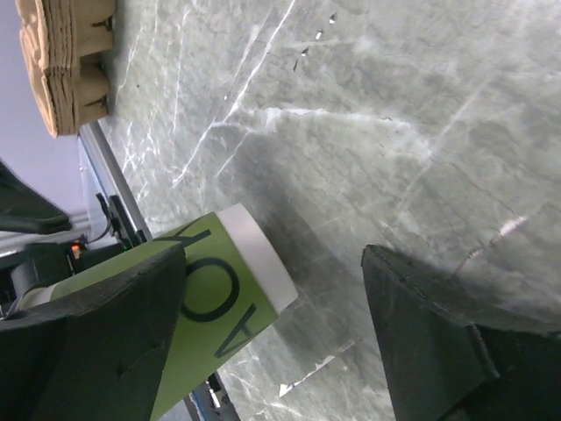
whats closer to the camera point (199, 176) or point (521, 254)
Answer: Point (521, 254).
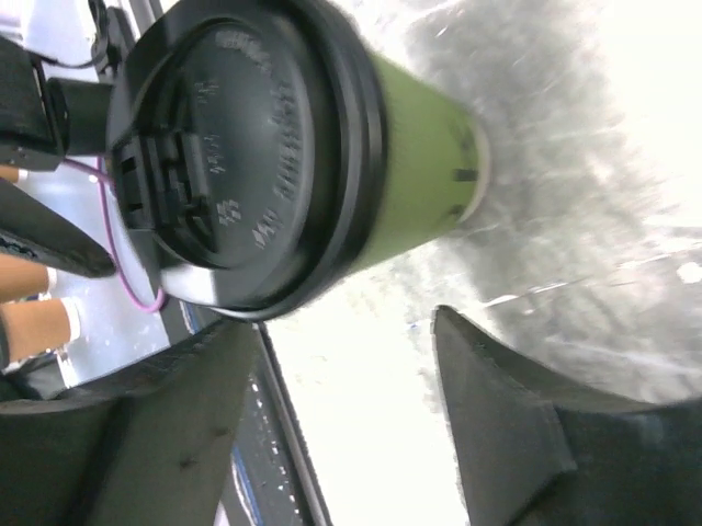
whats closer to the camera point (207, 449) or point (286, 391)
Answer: Point (207, 449).
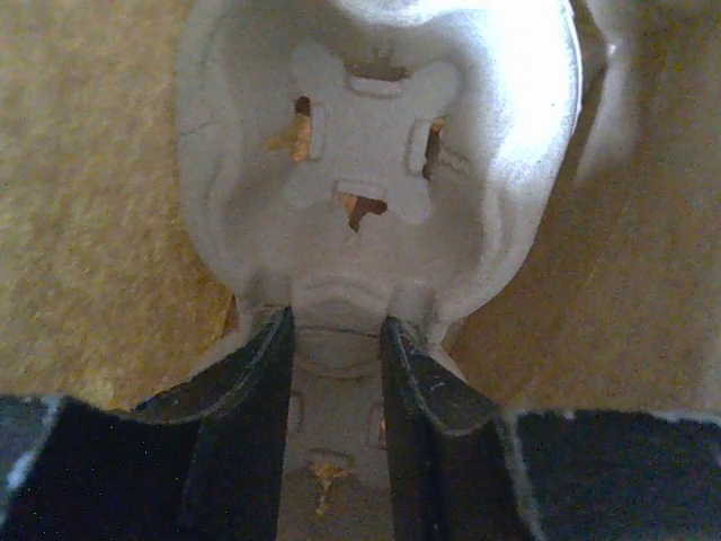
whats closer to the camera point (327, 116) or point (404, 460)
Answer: Point (404, 460).
